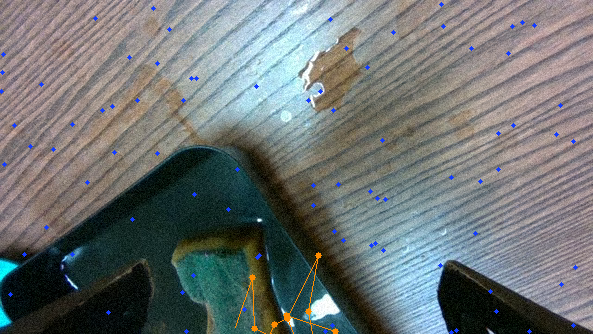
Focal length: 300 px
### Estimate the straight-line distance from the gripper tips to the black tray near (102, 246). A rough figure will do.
18 cm.

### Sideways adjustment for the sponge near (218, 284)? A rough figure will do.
Left 5 cm.

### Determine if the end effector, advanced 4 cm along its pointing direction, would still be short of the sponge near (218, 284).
Yes.

